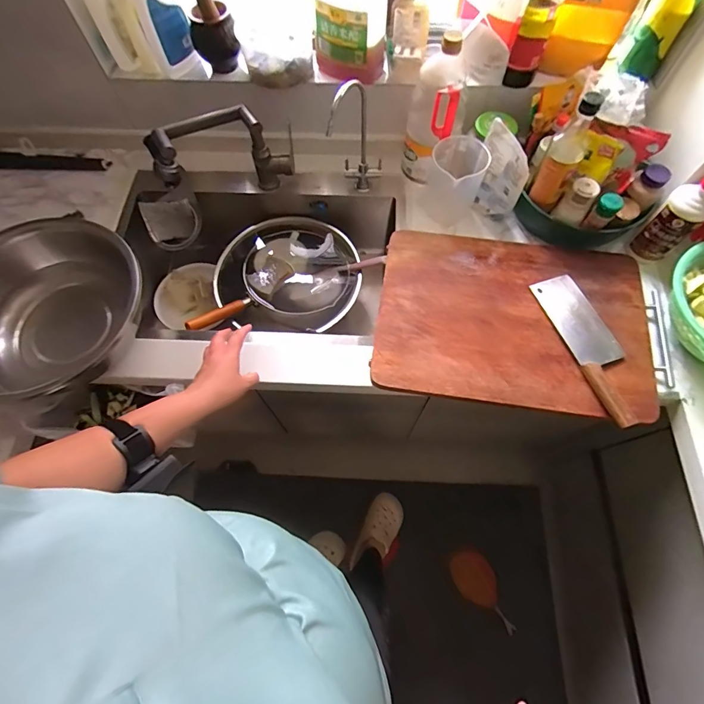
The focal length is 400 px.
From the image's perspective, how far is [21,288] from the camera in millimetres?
764

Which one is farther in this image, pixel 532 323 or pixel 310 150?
pixel 310 150

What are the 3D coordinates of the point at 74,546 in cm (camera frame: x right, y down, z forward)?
(-14.7, 10.3, 21.2)

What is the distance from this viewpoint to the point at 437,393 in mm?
689

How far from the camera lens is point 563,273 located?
30.46 inches

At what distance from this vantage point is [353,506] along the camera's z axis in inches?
53.92

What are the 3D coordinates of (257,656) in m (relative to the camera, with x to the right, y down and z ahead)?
(-0.051, 0.165, 0.216)

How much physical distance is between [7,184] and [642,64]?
4.435 feet

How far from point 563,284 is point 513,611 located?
3.296 feet

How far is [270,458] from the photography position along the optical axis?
4.731 ft

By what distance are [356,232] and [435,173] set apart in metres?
0.245

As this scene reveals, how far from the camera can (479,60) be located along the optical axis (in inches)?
30.70

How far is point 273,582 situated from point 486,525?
1.175m

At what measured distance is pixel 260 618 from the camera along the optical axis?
0.238 metres

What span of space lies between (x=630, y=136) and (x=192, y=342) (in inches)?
34.56

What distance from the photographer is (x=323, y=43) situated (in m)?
0.762

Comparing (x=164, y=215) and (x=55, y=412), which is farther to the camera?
(x=164, y=215)

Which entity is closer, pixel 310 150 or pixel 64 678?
pixel 64 678

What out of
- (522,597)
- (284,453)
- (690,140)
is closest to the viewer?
(690,140)

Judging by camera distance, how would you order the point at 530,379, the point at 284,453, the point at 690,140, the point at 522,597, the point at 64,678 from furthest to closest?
the point at 284,453
the point at 522,597
the point at 690,140
the point at 530,379
the point at 64,678

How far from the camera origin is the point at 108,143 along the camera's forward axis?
0.900 m

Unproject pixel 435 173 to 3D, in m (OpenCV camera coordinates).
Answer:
(0.175, -0.374, 0.835)

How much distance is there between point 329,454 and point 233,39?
1.201 metres
